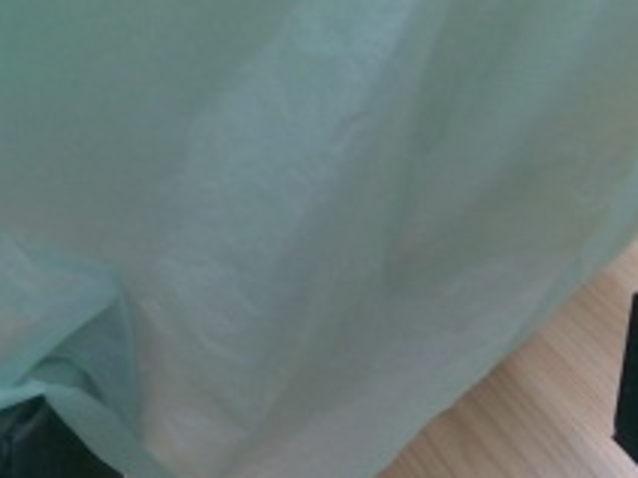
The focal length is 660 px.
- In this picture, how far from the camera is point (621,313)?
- 199 mm
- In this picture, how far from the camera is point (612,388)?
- 181 mm
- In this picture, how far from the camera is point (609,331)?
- 194 mm
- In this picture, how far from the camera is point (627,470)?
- 166 mm
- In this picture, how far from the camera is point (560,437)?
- 172 mm
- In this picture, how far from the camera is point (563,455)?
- 169 mm
